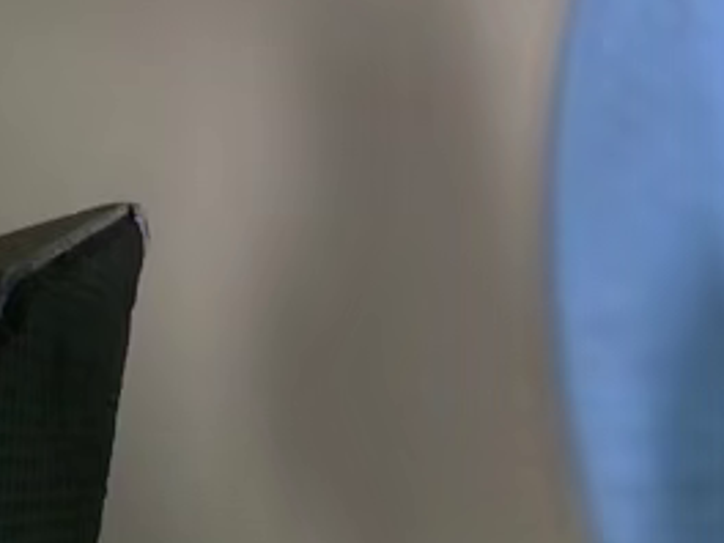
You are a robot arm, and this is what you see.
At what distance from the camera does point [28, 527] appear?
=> 7.6 centimeters.
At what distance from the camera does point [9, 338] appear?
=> 7.3 centimeters.
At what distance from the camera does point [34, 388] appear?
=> 7.7 centimeters.
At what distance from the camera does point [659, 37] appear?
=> 12.0 centimeters.
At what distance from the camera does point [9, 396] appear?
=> 7.3 centimeters.
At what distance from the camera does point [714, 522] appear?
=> 11.9 centimeters.
